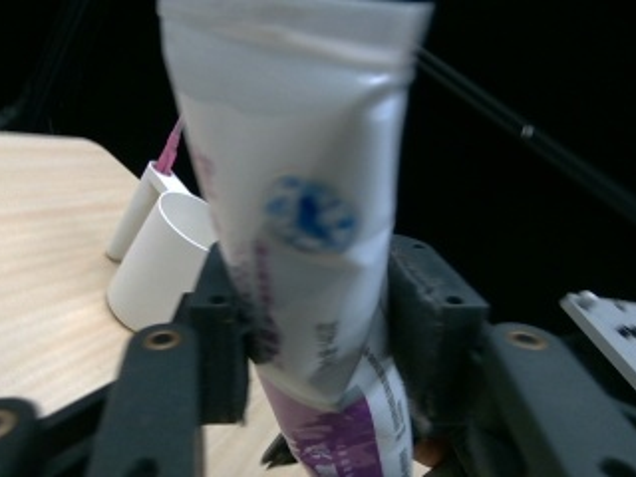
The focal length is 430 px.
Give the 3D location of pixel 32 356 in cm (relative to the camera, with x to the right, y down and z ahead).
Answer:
(-17.7, 7.3, 25.2)

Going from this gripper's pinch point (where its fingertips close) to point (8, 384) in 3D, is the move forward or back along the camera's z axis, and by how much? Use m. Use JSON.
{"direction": "forward", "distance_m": 0.116}

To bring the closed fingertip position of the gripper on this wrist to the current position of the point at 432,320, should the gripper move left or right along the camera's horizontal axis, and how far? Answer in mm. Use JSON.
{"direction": "right", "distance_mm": 20}

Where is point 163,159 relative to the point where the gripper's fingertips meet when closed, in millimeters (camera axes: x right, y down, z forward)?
(-124, -71, 225)

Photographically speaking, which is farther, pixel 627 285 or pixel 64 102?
pixel 64 102

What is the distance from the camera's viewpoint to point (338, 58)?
0.056 m

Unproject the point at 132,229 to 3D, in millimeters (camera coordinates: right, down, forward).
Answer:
(-156, -7, 351)

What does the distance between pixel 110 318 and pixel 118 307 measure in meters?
0.011

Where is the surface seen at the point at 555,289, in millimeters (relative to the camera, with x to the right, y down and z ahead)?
(395, 85, 753)

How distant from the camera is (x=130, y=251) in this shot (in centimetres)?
31.0

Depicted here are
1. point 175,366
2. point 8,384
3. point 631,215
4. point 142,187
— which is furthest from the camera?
point 631,215

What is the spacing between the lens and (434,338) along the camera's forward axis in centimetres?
7.7

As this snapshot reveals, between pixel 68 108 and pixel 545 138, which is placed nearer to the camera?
pixel 545 138

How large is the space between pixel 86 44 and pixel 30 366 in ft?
3.970

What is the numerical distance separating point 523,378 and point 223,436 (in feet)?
0.917

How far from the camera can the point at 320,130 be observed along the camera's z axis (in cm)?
6.0

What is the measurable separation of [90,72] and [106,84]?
7.6 centimetres

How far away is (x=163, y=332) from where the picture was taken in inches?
2.74

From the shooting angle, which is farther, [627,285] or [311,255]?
[627,285]

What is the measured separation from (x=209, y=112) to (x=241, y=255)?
25 mm

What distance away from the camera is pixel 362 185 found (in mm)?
66

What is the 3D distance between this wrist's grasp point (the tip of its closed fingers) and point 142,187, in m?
0.270

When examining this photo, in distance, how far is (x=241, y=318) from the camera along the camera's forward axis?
0.083 m

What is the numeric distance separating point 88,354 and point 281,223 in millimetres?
270

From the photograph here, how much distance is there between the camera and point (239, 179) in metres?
0.067

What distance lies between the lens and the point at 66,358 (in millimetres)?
266

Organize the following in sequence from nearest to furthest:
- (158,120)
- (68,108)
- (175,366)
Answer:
(175,366) → (158,120) → (68,108)
